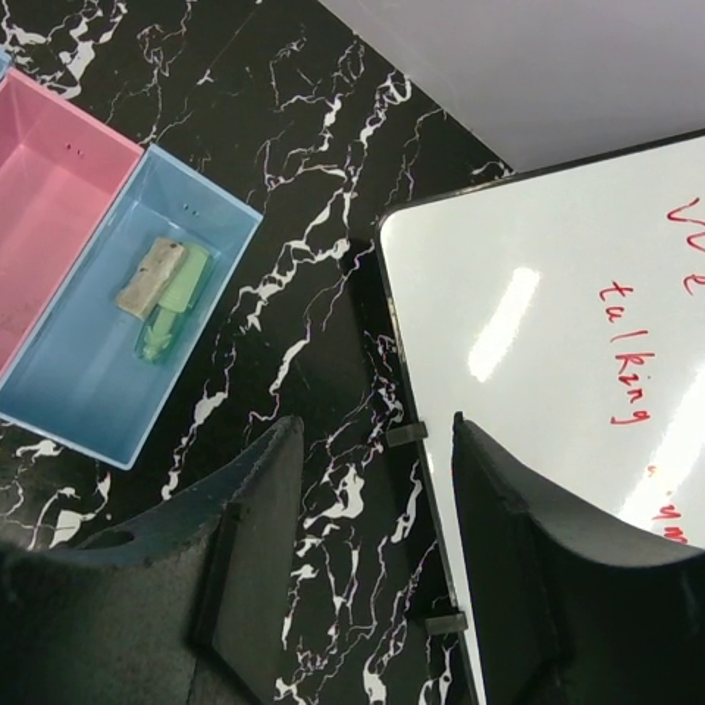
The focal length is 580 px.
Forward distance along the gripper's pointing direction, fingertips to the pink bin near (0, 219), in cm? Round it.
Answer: About 21 cm
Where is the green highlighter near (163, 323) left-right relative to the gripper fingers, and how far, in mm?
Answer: Left by 138 mm
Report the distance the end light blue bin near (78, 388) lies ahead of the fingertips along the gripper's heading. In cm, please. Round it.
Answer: About 13 cm
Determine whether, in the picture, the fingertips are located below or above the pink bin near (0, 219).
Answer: Below
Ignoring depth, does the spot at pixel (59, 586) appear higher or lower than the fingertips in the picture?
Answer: Lower
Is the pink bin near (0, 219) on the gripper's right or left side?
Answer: Left
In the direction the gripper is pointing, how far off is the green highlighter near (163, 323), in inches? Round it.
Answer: About 7 in
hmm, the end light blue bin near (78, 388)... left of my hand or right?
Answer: Left
